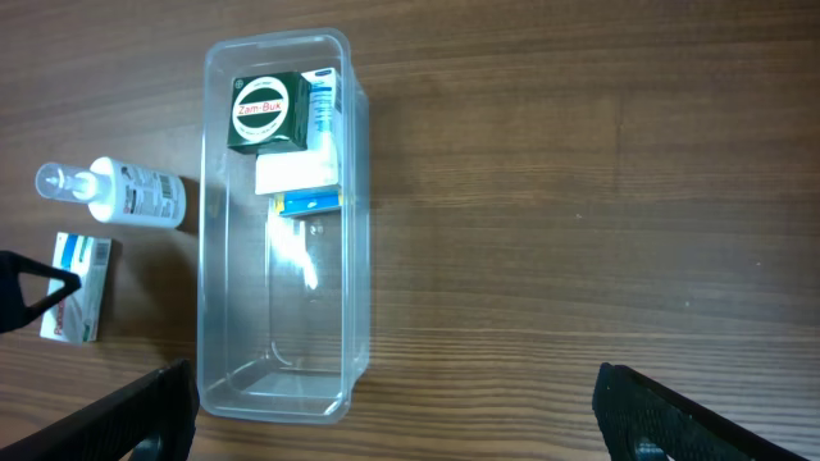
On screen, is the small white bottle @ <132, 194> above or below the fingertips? Above
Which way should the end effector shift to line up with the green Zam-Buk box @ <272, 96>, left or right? left
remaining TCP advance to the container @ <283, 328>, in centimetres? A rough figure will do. 28
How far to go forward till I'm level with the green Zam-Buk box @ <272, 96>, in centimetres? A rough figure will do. 29
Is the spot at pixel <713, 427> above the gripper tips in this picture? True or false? False
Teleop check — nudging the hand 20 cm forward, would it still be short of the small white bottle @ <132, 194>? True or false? True
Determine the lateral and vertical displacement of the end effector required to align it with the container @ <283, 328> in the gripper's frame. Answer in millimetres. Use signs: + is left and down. +130, +203
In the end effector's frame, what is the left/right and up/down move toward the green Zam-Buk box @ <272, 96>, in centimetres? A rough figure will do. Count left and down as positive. +11, -3
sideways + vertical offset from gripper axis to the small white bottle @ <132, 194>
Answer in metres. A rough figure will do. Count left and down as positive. +0.26, +0.06
